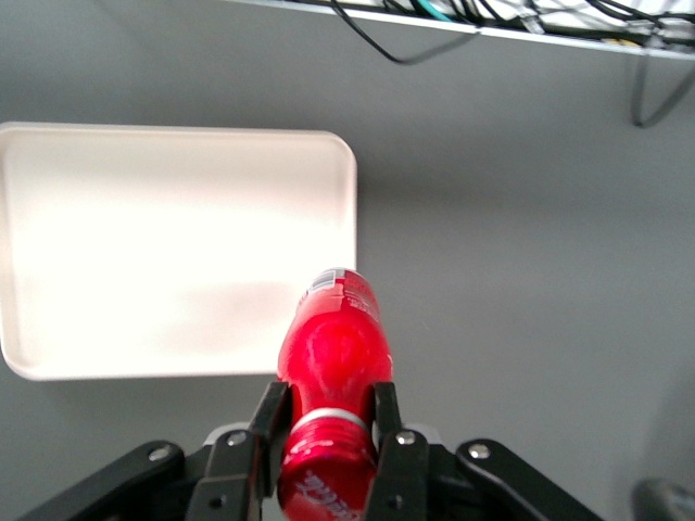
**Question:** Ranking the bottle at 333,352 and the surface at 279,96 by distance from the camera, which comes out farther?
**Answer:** the surface at 279,96

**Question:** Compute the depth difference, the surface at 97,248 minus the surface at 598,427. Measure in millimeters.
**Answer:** about -100mm

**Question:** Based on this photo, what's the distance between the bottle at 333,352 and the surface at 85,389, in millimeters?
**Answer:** about 422mm

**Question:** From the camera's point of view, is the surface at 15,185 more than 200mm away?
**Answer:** yep

